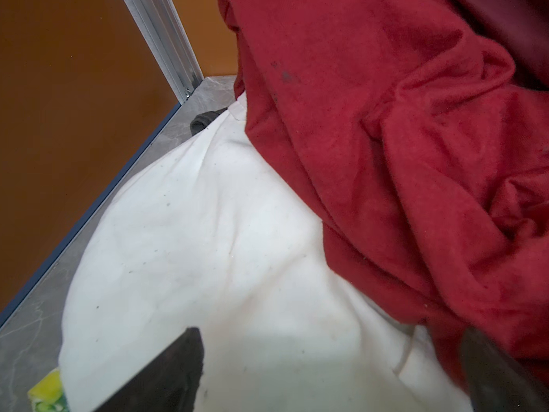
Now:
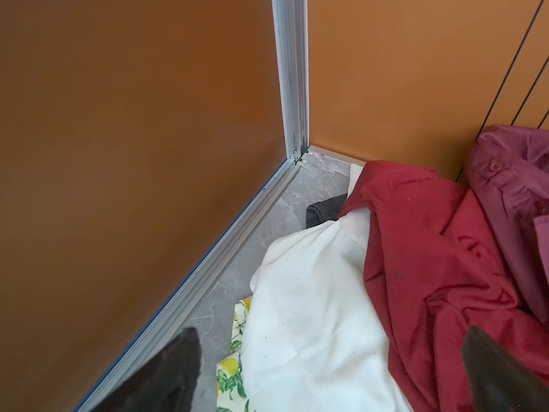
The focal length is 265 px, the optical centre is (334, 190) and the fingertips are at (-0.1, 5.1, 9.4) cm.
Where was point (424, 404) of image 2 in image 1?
[405, 292]
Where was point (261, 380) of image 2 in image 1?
[97, 387]
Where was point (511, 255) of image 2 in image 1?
[482, 5]
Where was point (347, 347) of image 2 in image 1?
[256, 266]
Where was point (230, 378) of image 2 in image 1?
[60, 409]
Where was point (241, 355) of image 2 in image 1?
[59, 357]
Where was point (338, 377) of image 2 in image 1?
[241, 317]
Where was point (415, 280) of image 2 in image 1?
[328, 83]
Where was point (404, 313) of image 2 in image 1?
[328, 154]
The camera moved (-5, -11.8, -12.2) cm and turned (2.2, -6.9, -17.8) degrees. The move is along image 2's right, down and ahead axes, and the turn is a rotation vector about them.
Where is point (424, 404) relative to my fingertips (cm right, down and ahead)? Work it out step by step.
Same point in image 1: (405, 292)
Lens distortion: small, but non-square pixels can throw off triangulation
Estimated depth: about 22.7 cm
Right of the camera: about 7.8 cm
Down from the camera: about 17.1 cm
From the fingertips = (right, down, depth) - fingertips = (7.8, 17.1, 22.7) - (-0.1, 5.1, 9.4) = (7.9, 12.0, 13.3) cm
Between the fingers? no
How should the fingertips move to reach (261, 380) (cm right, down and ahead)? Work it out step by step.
Same point in image 1: (97, 387)
Lens distortion: small
Without the rotation = (97, 387) rotated by (-2.2, 6.9, 17.8) degrees = (100, 310)
Shift in x = 100 - 261 = -161 px
Pixels from centre = 100 - 334 = -234 px
Depth = (focal length * move right - pixels from centre * move ahead) / shift = (265 * (-5) - (-234) * (-12.2)) / (-161) = (-1325 - 2854.8) / (-161) = -4179.8 / (-161) = 26.0 cm
Right of the camera: about -7.1 cm
Down from the camera: about 17.4 cm
From the fingertips = (right, down, depth) - fingertips = (-7.1, 17.4, 26.0) - (-0.1, 5.1, 9.4) = (-7.0, 12.3, 16.6) cm
Between the fingers? no
